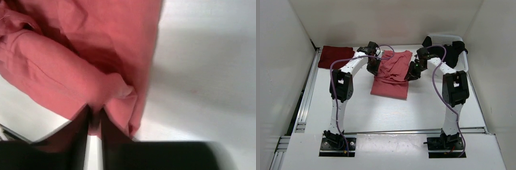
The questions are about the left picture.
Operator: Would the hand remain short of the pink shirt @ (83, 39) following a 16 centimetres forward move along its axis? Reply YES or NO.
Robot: NO
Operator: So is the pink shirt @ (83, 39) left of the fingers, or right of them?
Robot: Left
